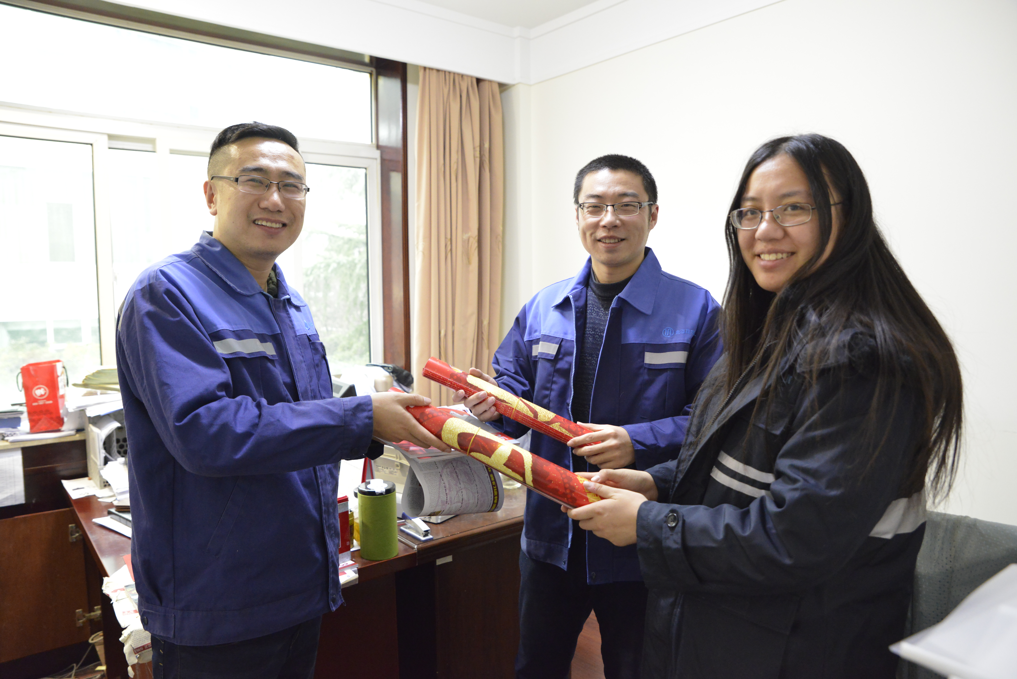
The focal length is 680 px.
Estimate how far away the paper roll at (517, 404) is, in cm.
128.0
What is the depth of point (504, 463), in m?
1.026
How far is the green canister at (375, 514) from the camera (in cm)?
161.1
